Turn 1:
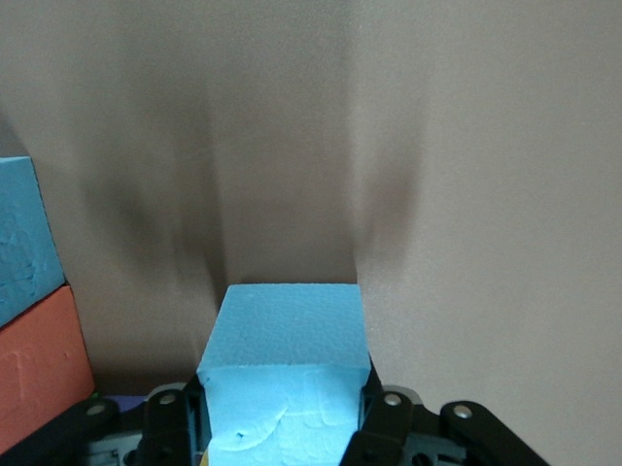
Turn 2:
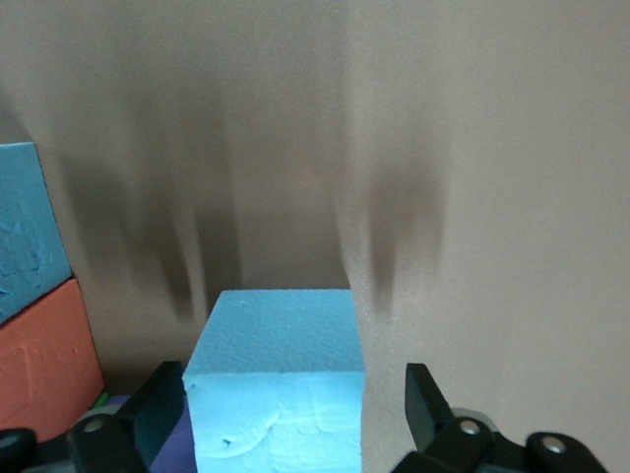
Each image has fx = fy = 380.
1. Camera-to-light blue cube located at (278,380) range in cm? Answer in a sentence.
The light blue cube located at (278,380) sits about 11.5 centimetres away.
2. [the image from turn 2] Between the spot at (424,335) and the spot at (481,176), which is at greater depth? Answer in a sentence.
The spot at (424,335) is farther.
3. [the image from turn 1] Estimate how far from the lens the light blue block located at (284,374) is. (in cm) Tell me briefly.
12.4 centimetres, roughly.
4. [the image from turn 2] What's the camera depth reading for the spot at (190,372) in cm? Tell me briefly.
Somewhere near 11.5 centimetres.
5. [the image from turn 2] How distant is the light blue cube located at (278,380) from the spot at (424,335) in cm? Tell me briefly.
Around 9.1 centimetres.
